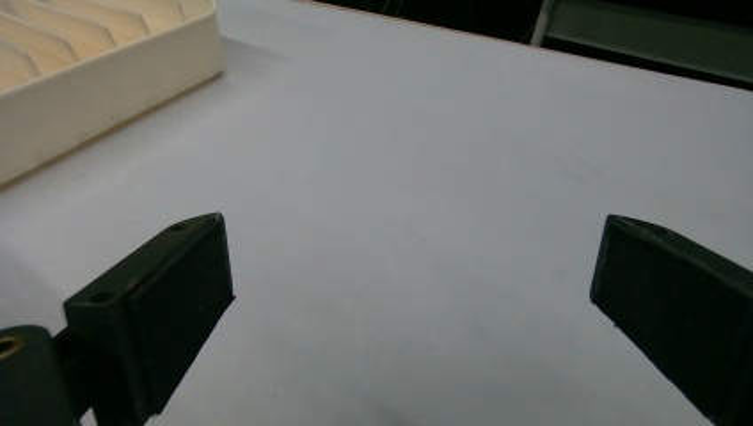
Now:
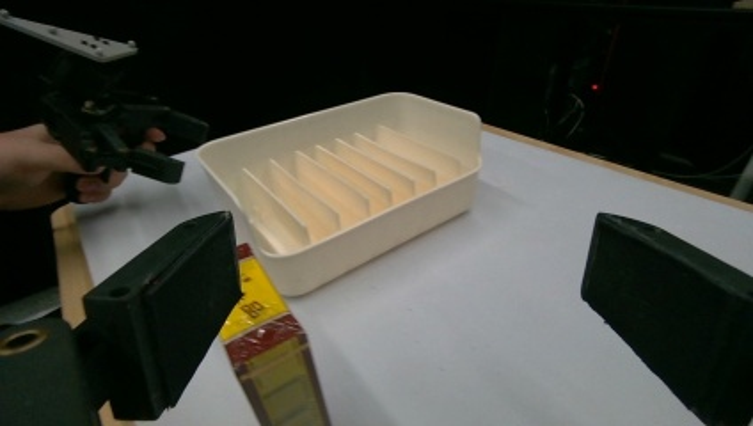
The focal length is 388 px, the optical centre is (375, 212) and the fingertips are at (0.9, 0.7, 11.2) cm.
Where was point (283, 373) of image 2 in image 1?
out of view
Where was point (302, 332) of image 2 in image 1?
out of view
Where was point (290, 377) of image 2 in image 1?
out of view
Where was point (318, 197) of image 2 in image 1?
out of view
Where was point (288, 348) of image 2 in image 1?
out of view
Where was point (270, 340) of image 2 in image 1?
out of view
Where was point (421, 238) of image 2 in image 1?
[159, 111]
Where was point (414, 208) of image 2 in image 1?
[122, 66]
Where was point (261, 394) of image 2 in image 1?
out of view
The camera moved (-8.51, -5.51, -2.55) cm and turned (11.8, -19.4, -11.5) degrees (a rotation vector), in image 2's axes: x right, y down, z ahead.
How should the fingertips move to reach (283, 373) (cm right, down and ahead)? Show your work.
Match in image 1: out of view, so can't triangulate
Depth by eye ≈ 12.3 cm
Right of the camera = (x − centre x) × depth / focal length = (283 − 375) × 12.3 / 388 = -2.9 cm
Down from the camera = (y − centre y) × depth / focal length = (373 − 212) × 12.3 / 388 = 5.1 cm
Offset = (right, down, depth) − fingertips = (-2.9, 5.1, 12.3) − (0.9, 0.7, 11.2) = (-3.8, 4.4, 1.1) cm
Between the fingers? no
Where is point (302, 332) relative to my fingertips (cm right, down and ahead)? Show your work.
Match in image 1: out of view, so can't triangulate
Depth by eye ≈ 12.0 cm
Right of the camera = (x − centre x) × depth / focal length = (302 − 375) × 12.0 / 388 = -2.3 cm
Down from the camera = (y − centre y) × depth / focal length = (332 − 212) × 12.0 / 388 = 3.7 cm
Offset = (right, down, depth) − fingertips = (-2.3, 3.7, 12.0) − (0.9, 0.7, 11.2) = (-3.2, 3.0, 0.8) cm
Between the fingers? no
